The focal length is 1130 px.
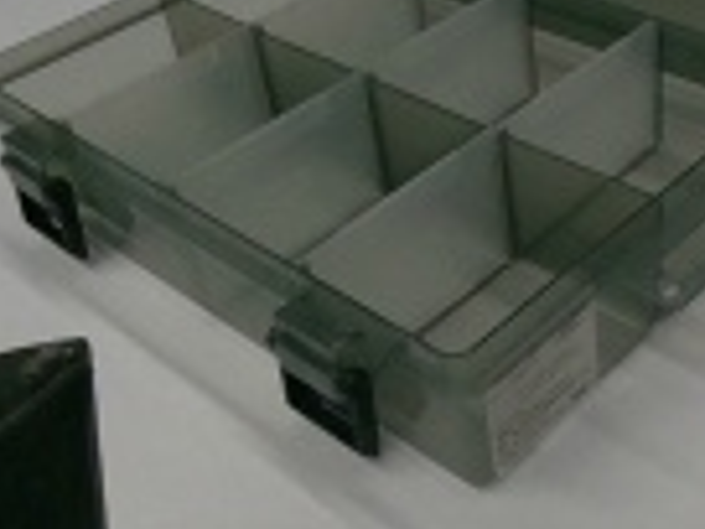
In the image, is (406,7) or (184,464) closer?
(184,464)

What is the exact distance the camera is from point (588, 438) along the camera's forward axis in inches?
9.61

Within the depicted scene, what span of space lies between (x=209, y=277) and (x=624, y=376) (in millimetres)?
103

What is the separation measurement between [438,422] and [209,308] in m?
0.087

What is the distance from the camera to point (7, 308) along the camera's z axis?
324 mm

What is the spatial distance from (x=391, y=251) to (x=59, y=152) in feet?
0.331

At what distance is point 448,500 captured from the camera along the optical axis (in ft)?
0.783

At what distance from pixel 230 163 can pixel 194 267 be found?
0.027 metres

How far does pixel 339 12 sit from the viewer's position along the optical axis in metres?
0.353

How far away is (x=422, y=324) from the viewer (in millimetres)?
278

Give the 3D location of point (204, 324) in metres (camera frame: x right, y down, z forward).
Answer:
(-0.037, 0.015, 0.300)

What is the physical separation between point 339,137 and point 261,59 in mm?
48

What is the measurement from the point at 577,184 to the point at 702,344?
0.160 feet

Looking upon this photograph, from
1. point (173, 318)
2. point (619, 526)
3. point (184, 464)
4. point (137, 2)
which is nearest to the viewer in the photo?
point (619, 526)

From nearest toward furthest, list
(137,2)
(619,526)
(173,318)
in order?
(619,526) → (173,318) → (137,2)

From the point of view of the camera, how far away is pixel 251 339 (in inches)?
11.43

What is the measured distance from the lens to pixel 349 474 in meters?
0.251

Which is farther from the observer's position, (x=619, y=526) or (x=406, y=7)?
(x=406, y=7)

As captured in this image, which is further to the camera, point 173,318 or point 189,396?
point 173,318

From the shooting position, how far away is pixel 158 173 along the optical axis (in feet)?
1.088

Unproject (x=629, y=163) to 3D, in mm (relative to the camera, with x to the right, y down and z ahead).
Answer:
(80, -29, 316)

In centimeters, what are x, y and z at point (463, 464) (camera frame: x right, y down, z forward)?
(2.4, 4.2, 23.7)

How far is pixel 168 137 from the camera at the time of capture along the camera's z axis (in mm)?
329
